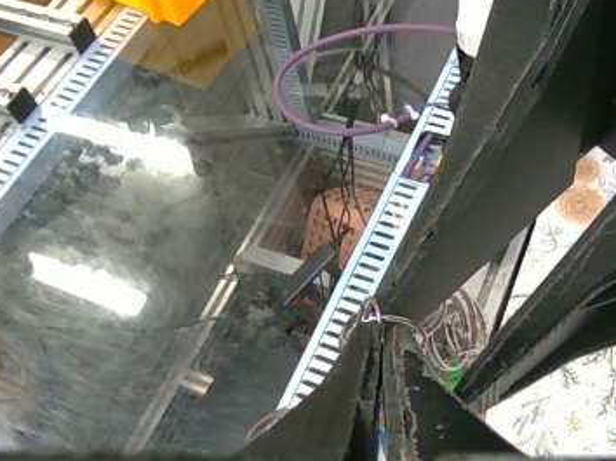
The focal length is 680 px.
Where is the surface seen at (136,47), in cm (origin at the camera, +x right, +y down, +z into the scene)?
(-18.0, -19.4, 75.6)

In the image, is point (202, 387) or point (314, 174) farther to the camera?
point (314, 174)

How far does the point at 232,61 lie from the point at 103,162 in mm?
167

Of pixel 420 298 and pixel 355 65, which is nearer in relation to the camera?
pixel 420 298

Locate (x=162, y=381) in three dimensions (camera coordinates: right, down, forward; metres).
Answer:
(-0.111, 0.117, 0.541)

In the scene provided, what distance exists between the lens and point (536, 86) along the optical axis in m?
0.13

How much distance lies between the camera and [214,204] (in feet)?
2.06

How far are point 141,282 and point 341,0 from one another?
0.38 meters

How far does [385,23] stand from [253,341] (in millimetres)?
375

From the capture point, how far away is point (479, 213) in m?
0.15

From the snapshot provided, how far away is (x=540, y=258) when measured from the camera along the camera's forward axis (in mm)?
540

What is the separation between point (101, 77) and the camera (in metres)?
0.74

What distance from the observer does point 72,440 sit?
1.736 feet

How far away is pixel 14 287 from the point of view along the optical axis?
61.3 centimetres

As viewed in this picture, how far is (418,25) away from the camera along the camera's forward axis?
71.3 cm

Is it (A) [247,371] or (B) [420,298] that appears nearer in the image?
(B) [420,298]

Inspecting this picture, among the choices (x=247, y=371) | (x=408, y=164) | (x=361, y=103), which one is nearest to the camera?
(x=247, y=371)

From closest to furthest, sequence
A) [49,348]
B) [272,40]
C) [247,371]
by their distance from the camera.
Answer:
[247,371] < [49,348] < [272,40]

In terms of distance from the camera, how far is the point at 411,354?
0.12 m

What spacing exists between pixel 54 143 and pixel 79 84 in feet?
0.25

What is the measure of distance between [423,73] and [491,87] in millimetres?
560

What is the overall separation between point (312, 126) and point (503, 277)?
0.751 feet

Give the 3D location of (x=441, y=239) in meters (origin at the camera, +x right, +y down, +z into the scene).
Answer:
(0.029, 0.002, 0.147)
